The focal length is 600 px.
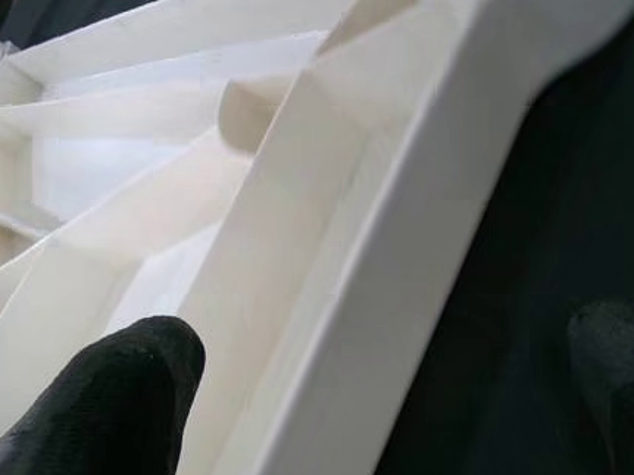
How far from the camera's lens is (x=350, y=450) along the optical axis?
0.398ft

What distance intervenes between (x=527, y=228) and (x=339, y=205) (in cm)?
5.6

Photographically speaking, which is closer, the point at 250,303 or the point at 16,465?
the point at 16,465

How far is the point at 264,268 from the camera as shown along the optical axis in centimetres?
16.3

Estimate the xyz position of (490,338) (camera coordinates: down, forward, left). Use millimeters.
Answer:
(22, 130, -38)

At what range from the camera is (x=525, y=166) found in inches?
5.71

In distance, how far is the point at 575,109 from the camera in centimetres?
14.4

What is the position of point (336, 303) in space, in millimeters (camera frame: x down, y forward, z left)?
(13, 121, -4)

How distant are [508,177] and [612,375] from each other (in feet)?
0.24

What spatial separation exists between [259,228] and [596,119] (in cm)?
8.8

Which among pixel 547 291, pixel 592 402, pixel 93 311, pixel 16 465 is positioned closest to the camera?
pixel 16 465

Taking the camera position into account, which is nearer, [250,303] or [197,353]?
[197,353]

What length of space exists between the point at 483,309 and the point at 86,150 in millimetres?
240

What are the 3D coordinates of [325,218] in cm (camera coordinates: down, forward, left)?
(-0.5, 17.2, -0.3)

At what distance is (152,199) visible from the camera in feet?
0.69

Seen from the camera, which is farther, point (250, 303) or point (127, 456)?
point (250, 303)

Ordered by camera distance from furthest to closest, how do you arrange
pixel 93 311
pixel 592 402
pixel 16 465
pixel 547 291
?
pixel 93 311 > pixel 547 291 > pixel 592 402 > pixel 16 465

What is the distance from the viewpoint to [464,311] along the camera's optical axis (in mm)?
135

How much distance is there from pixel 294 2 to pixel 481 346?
0.15m

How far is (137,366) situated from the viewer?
3.13 inches

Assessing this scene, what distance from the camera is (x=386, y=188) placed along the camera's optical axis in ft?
0.41

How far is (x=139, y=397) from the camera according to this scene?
76mm

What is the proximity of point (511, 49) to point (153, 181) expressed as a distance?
123 mm
